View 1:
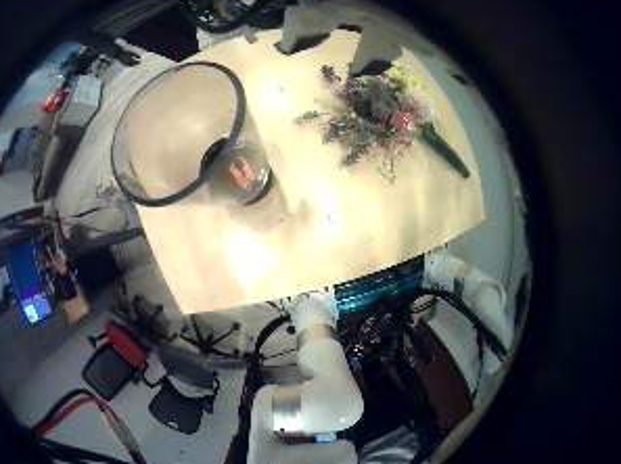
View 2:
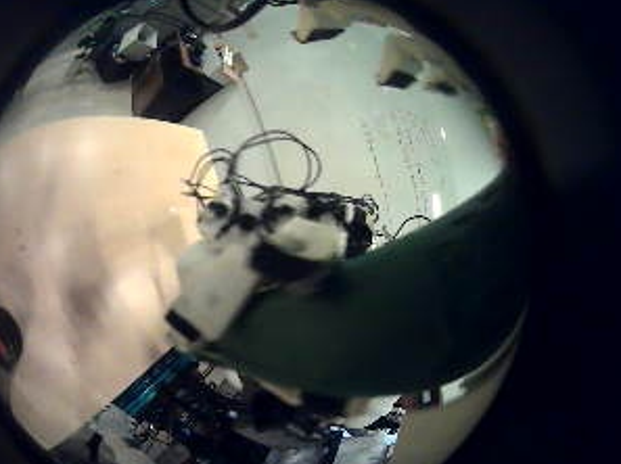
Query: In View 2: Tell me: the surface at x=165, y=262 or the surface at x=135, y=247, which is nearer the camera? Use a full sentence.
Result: Looking at the surface at x=165, y=262 and the surface at x=135, y=247, the camera sits closer to the surface at x=135, y=247.
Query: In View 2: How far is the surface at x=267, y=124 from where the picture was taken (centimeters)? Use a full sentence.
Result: The distance from the camera to the surface at x=267, y=124 is 96.2 cm.
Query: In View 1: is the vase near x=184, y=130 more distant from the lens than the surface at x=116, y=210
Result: no
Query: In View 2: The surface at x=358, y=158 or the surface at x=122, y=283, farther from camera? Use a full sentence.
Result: From the camera's viewpoint, the farther of the surface at x=358, y=158 and the surface at x=122, y=283 is the surface at x=358, y=158.
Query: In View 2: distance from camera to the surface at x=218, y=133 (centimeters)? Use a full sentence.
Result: The picture puts the surface at x=218, y=133 at a depth of 98.7 cm.
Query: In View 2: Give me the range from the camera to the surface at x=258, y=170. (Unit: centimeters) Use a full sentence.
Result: The distance from the camera to the surface at x=258, y=170 is 104.8 cm.
